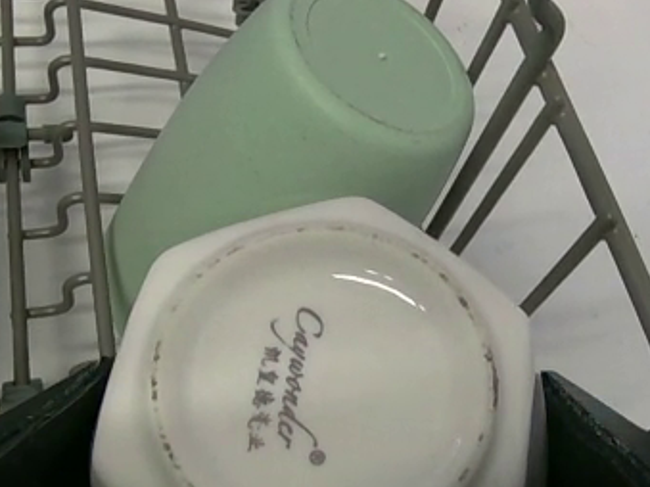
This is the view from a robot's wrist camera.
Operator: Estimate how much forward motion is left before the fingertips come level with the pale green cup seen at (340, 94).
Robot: Approx. 47 mm.
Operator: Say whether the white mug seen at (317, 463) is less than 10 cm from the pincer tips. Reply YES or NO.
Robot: YES
